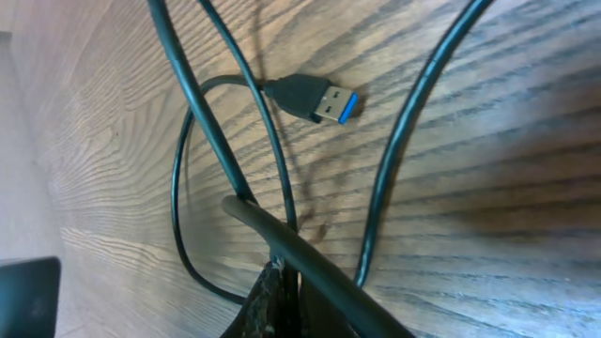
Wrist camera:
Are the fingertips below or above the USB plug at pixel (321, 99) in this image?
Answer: Below.
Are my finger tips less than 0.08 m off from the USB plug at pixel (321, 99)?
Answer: Yep.
